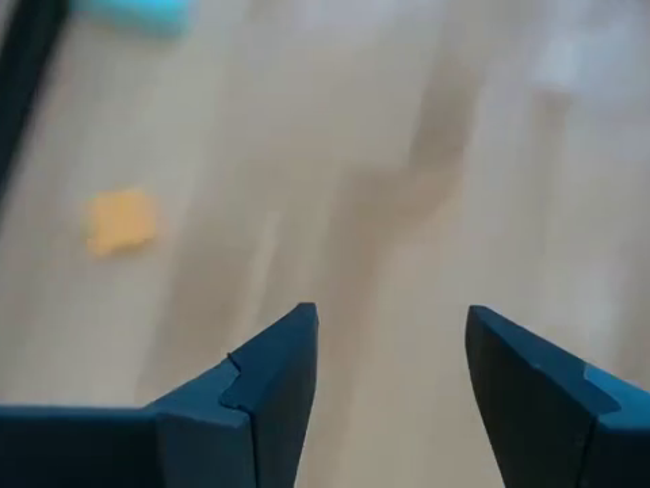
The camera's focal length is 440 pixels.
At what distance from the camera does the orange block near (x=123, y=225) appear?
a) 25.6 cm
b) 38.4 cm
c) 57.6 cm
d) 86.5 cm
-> a
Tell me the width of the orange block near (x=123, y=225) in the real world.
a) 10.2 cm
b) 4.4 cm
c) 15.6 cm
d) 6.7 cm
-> b
